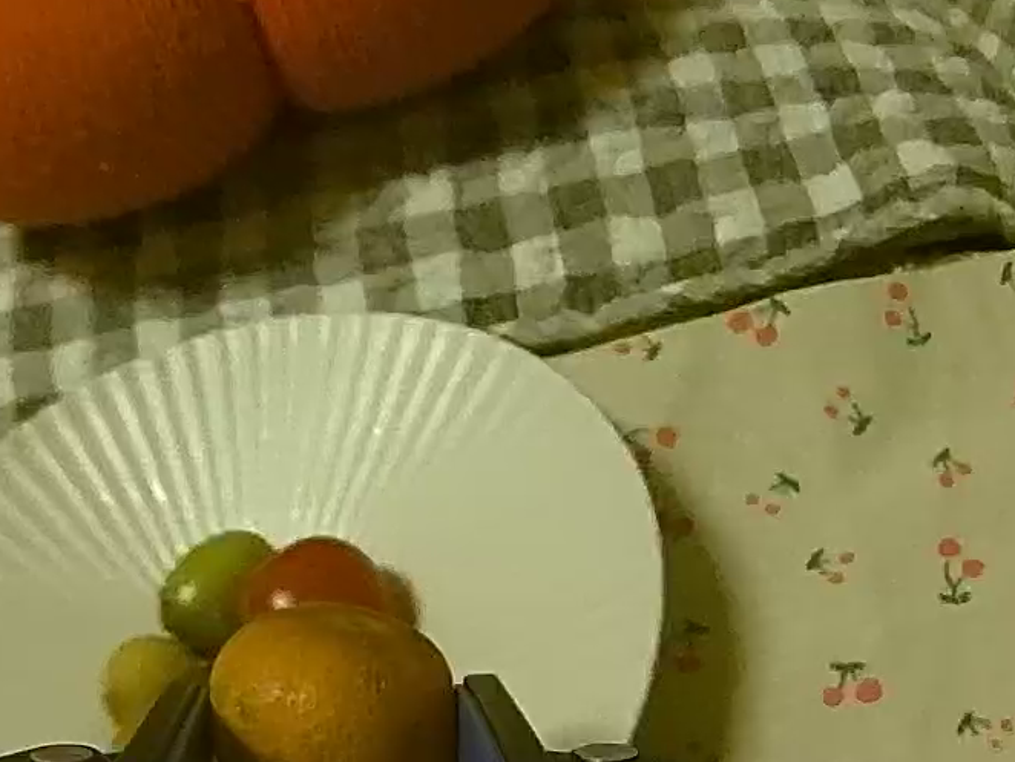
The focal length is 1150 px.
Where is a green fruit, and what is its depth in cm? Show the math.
Position in the image: (200, 591)
Edges: (177, 636), (252, 531)
Size in the image = sqrt((252 - 177)**2 + (636 - 531)**2) = 129 px
True size ~ 3.2 cm
Distance from the camera = focal length * true size / size in the image = 1150 * 3.2 / 129 = 28.5 cm
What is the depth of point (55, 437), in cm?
32.7
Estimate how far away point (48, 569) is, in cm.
30.9
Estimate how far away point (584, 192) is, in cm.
33.1
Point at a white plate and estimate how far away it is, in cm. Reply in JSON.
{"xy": [413, 439], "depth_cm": 29.3}
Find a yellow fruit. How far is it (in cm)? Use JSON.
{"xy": [336, 722], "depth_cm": 12.7}
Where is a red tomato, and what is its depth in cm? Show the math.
Position in the image: (312, 571)
Edges: (246, 579), (380, 573)
Size in the image = sqrt((380 - 246)**2 + (579 - 573)**2) = 134 px
True size ~ 3.2 cm
Distance from the camera = focal length * true size / size in the image = 1150 * 3.2 / 134 = 27.5 cm
